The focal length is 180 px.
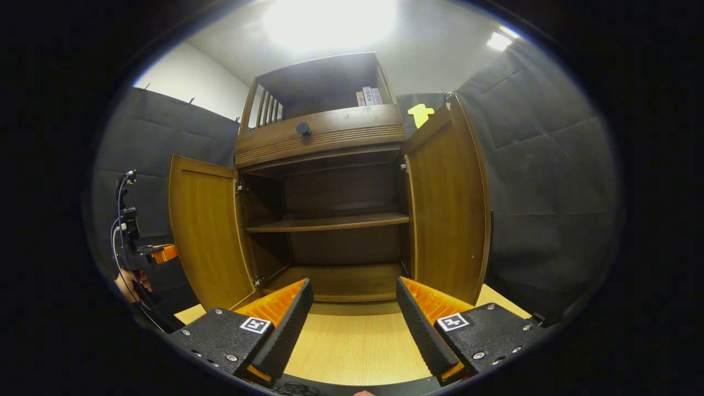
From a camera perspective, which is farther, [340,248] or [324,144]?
[340,248]

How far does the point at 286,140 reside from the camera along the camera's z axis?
47.5 centimetres

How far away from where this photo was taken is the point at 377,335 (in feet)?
1.259

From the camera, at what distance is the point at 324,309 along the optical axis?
570mm

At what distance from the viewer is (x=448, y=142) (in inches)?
9.25

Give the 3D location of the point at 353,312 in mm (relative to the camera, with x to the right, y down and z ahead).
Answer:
(0, 468, 545)

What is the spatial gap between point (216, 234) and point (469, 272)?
1.939 ft

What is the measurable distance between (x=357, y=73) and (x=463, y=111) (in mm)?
731

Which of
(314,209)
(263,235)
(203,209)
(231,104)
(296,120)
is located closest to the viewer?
(203,209)

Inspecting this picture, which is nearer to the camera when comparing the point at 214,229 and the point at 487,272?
the point at 214,229

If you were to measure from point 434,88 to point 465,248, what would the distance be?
1551 mm

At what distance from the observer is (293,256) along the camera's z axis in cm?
88.1

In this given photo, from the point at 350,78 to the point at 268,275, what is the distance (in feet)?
3.563

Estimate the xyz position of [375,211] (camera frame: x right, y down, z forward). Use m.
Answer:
(0.102, 0.047, 0.793)

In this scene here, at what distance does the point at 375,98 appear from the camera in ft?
2.259

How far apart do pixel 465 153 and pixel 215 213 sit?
59.0 centimetres

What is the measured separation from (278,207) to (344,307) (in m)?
0.575

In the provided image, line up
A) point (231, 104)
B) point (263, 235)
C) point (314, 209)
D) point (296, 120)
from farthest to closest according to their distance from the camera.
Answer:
point (231, 104) > point (314, 209) > point (263, 235) > point (296, 120)

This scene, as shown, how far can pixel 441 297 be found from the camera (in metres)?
0.094

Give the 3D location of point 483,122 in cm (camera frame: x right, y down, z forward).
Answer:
(72.0, -50.3, 68.4)

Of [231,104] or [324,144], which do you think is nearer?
[324,144]

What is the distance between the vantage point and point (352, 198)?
80.8 cm

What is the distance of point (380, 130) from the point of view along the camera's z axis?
45.2cm
